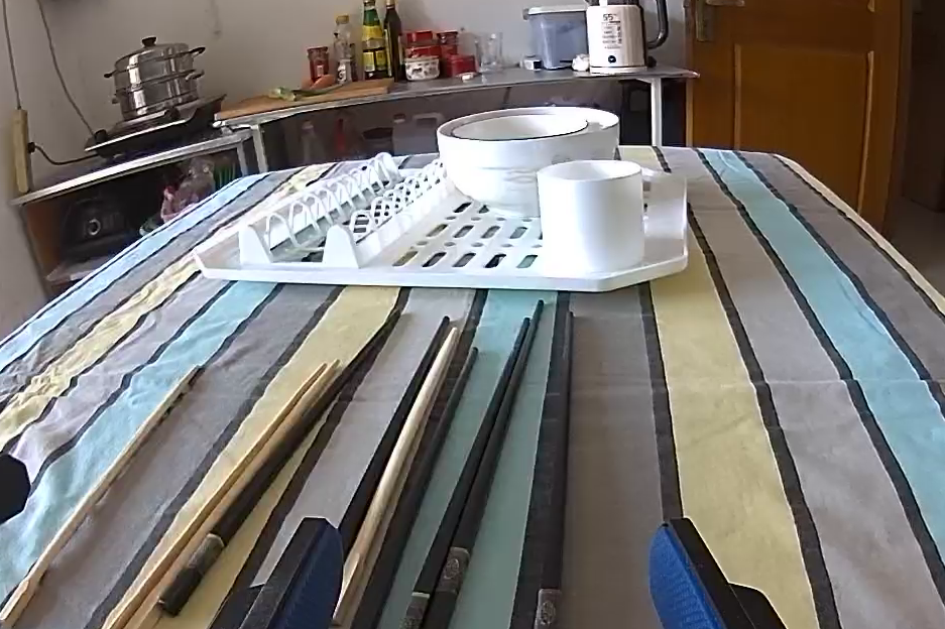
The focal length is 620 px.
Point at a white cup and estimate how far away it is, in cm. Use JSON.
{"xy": [593, 228], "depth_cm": 37.1}
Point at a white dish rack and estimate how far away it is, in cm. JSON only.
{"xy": [385, 233], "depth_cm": 46.8}
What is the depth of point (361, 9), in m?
1.601
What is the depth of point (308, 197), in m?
0.621
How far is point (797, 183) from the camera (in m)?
0.582
